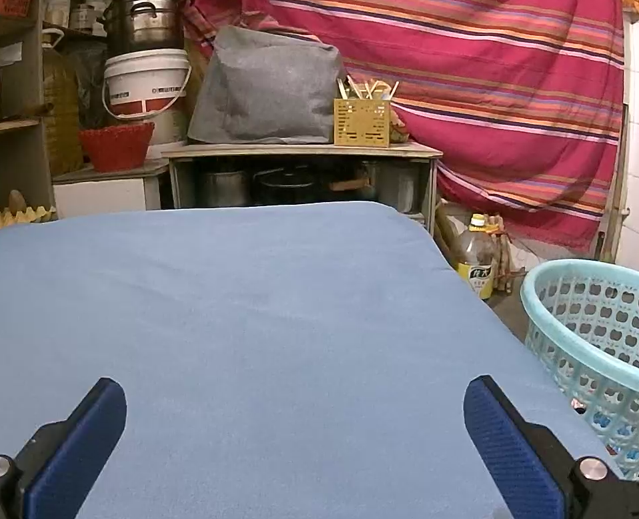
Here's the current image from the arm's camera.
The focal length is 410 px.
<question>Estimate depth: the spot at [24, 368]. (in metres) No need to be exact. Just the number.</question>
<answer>0.25</answer>
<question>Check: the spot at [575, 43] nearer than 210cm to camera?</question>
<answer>Yep</answer>
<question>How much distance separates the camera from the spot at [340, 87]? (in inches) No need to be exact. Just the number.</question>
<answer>44</answer>
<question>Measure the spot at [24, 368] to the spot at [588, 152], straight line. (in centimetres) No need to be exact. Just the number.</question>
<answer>187</answer>
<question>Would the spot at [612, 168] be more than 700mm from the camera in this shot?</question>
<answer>Yep</answer>
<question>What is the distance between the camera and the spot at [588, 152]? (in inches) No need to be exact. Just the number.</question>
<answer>56</answer>
